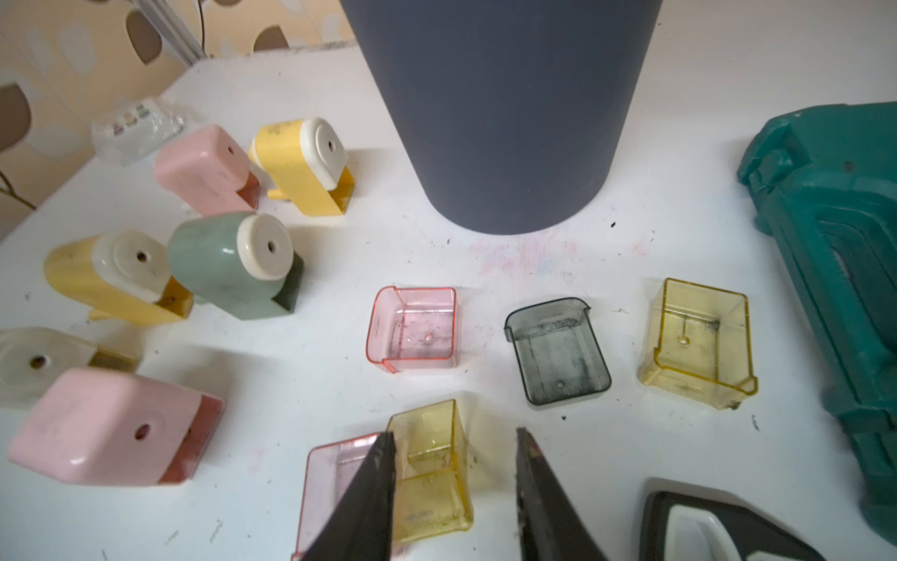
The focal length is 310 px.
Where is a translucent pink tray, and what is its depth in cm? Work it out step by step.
Position in the image: (412, 334)
Opposite edges: (369, 329), (457, 329)
Apparent size = 457 - 369 = 88 px
True size ≈ 6.7 cm
Distance = focal length * true size / apparent size = 310 * 6.7 / 88 = 23.6 cm
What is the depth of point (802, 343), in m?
0.194
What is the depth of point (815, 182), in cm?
19.1
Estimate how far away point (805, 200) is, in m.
0.198
